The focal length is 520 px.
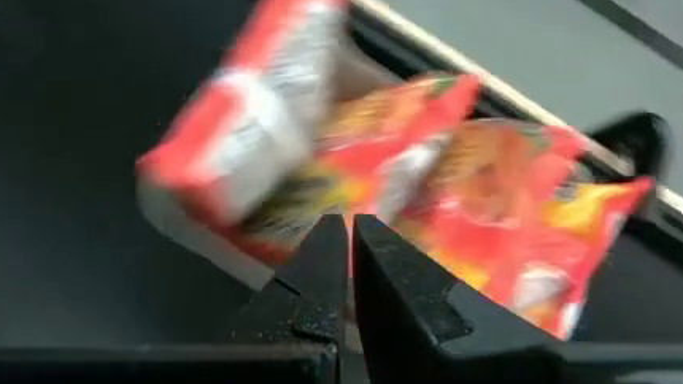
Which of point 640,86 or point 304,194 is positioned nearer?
point 304,194

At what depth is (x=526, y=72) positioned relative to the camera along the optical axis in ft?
4.617

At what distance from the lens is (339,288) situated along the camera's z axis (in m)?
0.075

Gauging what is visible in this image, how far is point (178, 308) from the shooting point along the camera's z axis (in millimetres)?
297

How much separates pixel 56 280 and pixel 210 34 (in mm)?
181

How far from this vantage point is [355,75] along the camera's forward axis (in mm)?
309

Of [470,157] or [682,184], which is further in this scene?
[682,184]

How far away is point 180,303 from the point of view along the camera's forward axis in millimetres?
298

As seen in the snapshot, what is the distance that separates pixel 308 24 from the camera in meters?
0.219

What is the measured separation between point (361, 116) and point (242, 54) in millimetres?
62

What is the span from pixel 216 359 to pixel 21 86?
1.108ft

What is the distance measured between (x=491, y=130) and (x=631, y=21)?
1.594m

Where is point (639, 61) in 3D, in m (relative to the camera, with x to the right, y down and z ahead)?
(0.848, -0.376, 1.503)

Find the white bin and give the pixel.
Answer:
(188, 215)

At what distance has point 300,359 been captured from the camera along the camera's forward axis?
3.8 centimetres

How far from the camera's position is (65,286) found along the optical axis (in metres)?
0.286

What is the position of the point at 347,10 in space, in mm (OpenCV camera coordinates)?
(4, -125, 350)
